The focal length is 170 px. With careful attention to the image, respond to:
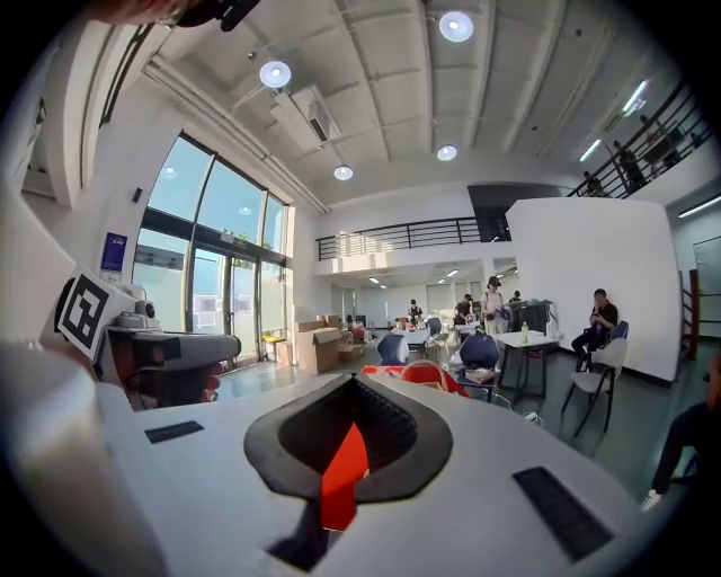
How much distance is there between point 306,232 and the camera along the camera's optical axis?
5019mm

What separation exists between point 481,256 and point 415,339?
10.227 ft

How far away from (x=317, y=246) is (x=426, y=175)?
424.2cm

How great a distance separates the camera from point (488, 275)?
157.63 inches

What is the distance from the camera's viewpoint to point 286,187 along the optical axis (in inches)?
159.86

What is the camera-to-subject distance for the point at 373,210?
5.171 meters

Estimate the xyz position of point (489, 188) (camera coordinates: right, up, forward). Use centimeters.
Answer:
(445.9, 345.0, 441.6)

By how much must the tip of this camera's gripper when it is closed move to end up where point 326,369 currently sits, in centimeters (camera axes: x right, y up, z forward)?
(-61.1, -148.7, 304.2)

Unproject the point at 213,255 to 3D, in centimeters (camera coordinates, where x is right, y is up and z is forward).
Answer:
(-268.9, 66.1, 259.6)

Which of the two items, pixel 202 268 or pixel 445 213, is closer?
pixel 202 268

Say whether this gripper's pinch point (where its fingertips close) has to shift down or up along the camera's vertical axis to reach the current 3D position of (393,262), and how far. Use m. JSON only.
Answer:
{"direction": "up", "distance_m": 0.865}

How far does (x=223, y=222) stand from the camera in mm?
2761

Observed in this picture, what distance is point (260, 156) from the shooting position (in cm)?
291.5

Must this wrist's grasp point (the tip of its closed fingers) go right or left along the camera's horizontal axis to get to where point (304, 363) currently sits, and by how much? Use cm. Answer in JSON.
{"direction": "left", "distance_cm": 101.7}

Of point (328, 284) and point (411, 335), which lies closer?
point (411, 335)

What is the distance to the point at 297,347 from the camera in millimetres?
3166

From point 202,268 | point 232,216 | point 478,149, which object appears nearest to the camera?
point 202,268

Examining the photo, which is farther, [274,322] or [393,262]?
[393,262]

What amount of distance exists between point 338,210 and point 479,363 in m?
5.671

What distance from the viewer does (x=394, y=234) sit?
497.7 cm

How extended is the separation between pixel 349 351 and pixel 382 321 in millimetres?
4928

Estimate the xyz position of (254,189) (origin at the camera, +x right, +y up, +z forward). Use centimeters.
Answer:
(-254.0, 247.3, 345.4)

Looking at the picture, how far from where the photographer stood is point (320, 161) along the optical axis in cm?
453.2

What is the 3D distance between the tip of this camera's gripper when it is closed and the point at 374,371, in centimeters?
133.7

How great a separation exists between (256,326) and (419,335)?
11.446ft

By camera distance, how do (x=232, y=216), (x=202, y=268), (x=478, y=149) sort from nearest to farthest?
(x=202, y=268), (x=232, y=216), (x=478, y=149)

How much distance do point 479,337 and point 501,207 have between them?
17.553ft
